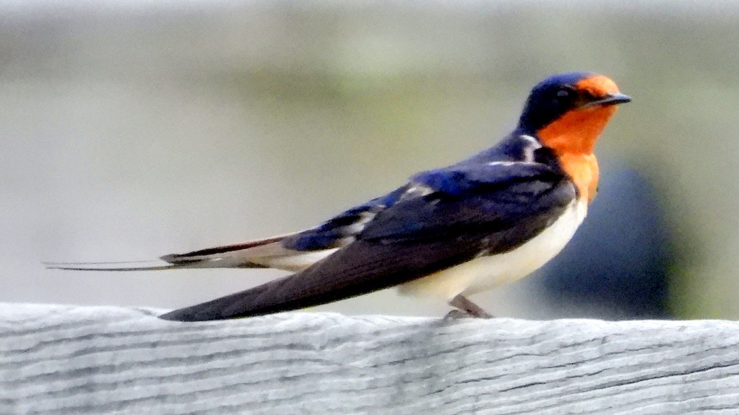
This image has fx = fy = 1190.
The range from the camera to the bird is 33.5 centimeters.
